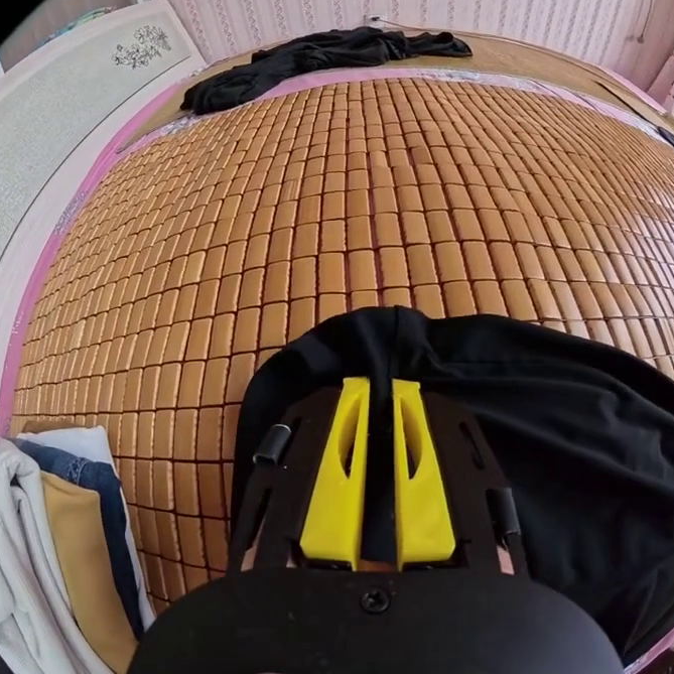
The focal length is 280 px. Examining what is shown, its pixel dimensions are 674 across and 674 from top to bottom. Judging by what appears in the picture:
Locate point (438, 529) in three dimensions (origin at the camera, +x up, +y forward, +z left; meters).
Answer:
(-0.047, 0.055, -0.024)

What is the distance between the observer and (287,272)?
254 millimetres

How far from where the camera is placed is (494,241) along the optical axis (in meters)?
0.23

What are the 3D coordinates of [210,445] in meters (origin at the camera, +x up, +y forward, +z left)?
(-0.079, 0.199, 0.101)

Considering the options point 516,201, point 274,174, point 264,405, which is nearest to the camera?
point 264,405

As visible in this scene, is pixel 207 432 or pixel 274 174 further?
pixel 274 174

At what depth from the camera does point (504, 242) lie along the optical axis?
0.756ft

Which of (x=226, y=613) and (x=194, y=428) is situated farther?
(x=194, y=428)

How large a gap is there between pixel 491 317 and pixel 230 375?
0.676 ft

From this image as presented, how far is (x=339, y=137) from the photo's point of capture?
0.35 m

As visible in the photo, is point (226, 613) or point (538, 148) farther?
point (538, 148)

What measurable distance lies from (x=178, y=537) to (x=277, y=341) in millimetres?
180

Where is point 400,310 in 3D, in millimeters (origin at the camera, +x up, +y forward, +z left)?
(19, 200, -45)

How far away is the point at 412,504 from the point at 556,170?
447mm

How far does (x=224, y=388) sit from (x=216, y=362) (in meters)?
0.03

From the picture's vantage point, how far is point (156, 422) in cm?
21.9

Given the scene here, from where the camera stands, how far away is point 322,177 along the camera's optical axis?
1.014 feet

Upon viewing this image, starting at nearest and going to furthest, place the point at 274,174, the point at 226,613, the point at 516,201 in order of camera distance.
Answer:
the point at 226,613, the point at 516,201, the point at 274,174

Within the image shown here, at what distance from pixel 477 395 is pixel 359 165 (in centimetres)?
29.0

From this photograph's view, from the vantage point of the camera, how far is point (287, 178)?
1.053 feet

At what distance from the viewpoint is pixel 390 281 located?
22.9 cm

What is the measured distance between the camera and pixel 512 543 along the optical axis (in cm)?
4.8

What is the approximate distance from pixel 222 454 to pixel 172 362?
0.10m
